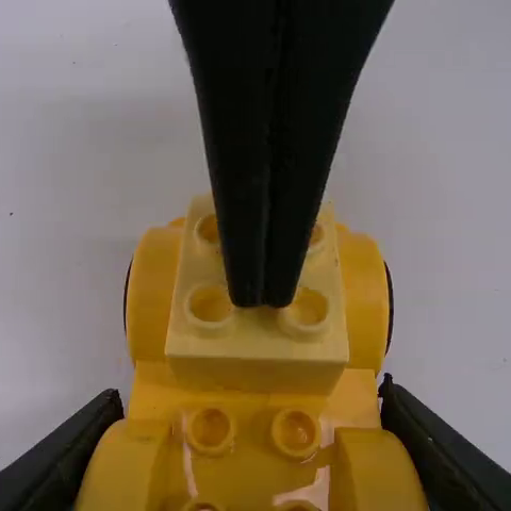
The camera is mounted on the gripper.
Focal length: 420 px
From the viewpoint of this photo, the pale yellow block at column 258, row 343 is 2.9 inches away.
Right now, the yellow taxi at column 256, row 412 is 0.6 inches from the gripper tips.
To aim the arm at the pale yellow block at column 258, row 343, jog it 0.0 inches right and 1.1 inches up.
